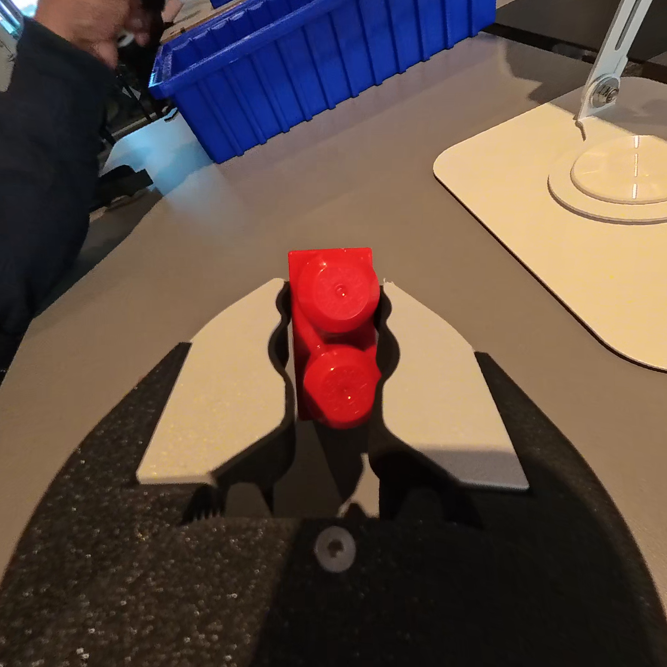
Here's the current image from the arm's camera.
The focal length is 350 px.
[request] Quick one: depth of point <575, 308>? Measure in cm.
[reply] That's 17.1 cm.
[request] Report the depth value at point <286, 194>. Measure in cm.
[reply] 32.7 cm from the camera.
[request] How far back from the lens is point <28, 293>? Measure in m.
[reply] Roughly 0.357 m.
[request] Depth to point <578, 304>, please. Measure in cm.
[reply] It's 17.2 cm away.
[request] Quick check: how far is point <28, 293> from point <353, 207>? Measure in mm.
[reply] Estimated: 348 mm.
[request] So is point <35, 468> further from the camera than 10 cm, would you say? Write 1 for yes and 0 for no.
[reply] 1
